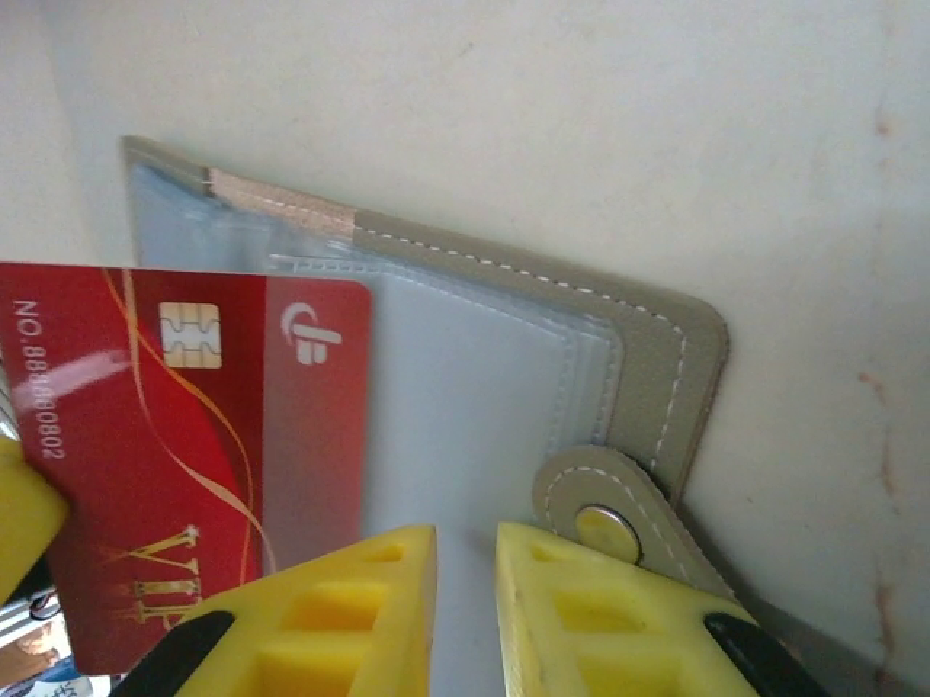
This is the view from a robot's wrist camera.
Which edge of the image, left or right, is the gripper closer to than the red credit card located at (189, 405) is?
Right
If I tell the robot to shift its gripper leftward in the camera frame, will that help it reach the red credit card located at (189, 405)?
Yes
